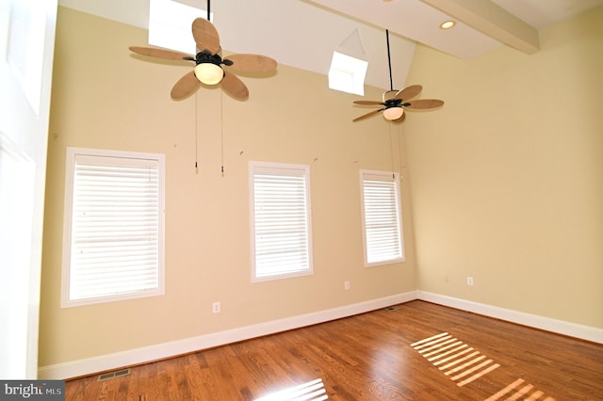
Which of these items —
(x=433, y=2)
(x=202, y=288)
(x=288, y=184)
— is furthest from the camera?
(x=288, y=184)

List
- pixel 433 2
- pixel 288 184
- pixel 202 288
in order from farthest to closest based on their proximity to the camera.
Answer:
pixel 288 184, pixel 202 288, pixel 433 2

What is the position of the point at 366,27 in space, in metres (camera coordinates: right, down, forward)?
(1.01, -2.67, 4.32)

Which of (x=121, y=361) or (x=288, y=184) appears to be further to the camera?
(x=288, y=184)

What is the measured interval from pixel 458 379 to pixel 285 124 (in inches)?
143

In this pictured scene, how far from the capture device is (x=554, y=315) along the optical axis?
11.5 ft

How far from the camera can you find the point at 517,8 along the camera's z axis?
335 cm

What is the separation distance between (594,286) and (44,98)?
495 centimetres

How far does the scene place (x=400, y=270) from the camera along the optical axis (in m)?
5.09

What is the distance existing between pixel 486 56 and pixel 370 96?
1782 millimetres

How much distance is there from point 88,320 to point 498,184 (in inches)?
213

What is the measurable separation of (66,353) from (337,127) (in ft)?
14.5

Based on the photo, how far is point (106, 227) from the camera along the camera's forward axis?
3.05 metres

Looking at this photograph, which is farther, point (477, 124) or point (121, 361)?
point (477, 124)

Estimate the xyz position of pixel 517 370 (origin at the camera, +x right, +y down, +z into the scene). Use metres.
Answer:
(2.08, 1.64, 2.69)

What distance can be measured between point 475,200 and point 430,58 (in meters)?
2.59

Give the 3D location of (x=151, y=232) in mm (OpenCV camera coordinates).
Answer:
(-1746, 367, 3252)

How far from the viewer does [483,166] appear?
13.9 feet

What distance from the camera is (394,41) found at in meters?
4.70

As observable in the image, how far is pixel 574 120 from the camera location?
337cm

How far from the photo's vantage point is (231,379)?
2.71 m

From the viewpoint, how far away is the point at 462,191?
4.53m

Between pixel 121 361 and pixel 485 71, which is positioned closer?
pixel 121 361
